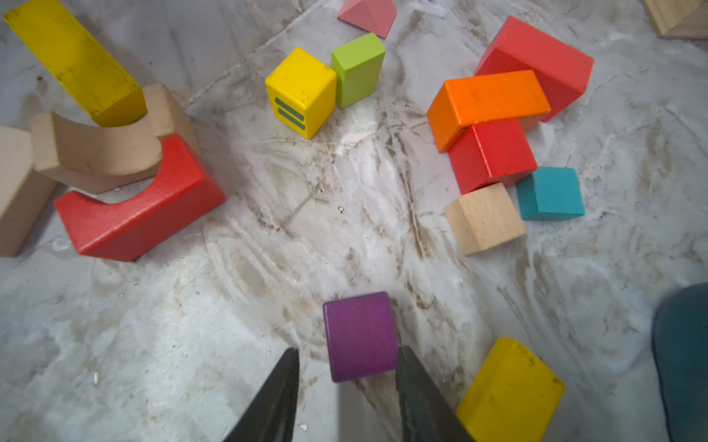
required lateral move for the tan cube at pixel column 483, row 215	right
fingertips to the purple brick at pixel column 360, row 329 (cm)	1.2
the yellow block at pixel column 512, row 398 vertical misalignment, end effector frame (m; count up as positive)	-0.033
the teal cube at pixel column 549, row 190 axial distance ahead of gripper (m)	0.076
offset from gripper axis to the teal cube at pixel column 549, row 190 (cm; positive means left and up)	-11.7, 3.6
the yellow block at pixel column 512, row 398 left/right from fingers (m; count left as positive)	-0.075
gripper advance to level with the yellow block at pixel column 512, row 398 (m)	0.006
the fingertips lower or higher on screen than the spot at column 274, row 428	higher
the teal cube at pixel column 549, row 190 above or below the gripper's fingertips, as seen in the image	above
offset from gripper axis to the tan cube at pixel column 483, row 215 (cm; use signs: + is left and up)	-7.1, 3.0
